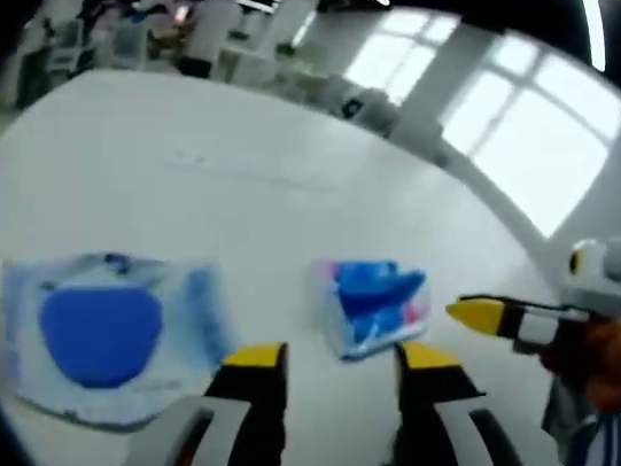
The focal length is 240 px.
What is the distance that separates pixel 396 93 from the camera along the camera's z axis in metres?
2.847

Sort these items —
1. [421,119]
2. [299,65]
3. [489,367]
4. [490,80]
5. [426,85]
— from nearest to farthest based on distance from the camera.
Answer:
[489,367] < [421,119] < [490,80] < [426,85] < [299,65]

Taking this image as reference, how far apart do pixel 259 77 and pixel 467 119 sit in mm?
2371

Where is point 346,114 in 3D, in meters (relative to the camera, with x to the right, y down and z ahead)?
(0.320, -1.164, 2.172)

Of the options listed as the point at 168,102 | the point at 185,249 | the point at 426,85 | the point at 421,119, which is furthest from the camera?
the point at 426,85

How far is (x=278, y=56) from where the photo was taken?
8.676 feet

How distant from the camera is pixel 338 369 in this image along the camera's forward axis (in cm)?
18.3

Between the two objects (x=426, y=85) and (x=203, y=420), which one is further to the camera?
(x=426, y=85)

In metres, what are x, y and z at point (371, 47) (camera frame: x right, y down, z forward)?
(0.913, -3.171, 3.175)

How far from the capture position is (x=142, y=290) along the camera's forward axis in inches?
5.86

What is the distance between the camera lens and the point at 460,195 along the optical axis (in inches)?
43.81

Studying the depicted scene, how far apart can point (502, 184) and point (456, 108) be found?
101.7 centimetres

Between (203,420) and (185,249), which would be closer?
(203,420)

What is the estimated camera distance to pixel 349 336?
0.663 ft

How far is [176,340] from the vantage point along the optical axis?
0.139 metres

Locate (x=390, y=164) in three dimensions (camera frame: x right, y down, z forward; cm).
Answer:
(27.1, -23.8, 78.5)

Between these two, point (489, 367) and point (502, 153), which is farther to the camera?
point (502, 153)

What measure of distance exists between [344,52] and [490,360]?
16.144 feet

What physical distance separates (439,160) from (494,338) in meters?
2.458

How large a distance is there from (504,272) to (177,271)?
2.739 ft

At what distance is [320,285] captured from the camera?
0.818 feet

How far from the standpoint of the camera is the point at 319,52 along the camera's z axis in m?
4.064

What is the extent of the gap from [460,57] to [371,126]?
164.5cm
